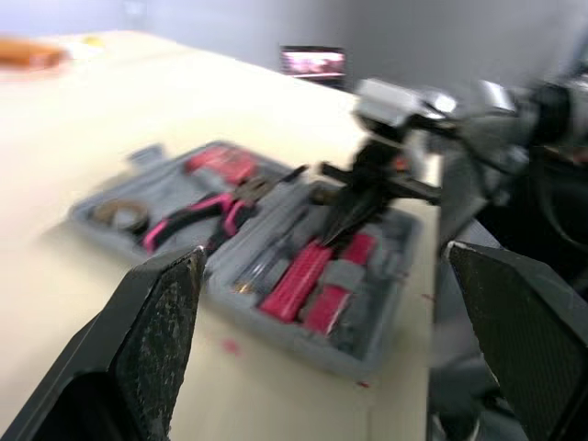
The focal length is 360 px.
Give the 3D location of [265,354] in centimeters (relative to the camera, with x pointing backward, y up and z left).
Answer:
(-20.1, -7.4, 1.8)

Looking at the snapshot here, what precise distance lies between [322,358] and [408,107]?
0.583ft

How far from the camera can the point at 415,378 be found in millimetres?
212

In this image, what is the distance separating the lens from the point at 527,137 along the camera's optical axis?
0.311 meters

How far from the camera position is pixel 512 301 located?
2.93 inches

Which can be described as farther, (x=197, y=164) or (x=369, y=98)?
(x=197, y=164)

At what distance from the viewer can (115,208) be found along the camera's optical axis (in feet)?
0.856

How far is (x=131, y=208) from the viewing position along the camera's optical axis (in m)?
0.267

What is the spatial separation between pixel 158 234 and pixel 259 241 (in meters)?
0.070

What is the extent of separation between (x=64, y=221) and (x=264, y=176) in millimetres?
172

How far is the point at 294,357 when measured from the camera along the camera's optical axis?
203 mm

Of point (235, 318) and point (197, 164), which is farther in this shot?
point (197, 164)

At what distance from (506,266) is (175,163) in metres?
0.311

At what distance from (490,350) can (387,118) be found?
20.4 centimetres

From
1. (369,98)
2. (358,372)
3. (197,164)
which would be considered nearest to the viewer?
(358,372)

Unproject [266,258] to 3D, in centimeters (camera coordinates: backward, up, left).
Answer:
(-25.1, -2.5, 2.1)

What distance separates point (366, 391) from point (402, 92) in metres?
0.197

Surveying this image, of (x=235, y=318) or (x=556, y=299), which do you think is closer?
(x=556, y=299)

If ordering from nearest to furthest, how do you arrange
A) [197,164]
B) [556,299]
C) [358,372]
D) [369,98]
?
[556,299]
[358,372]
[369,98]
[197,164]

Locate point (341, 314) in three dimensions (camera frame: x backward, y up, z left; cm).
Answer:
(-22.1, -5.7, -2.7)

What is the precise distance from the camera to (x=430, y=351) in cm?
23.1

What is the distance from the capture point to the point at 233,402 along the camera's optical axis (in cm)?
17.5

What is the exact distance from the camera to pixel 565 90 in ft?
1.008
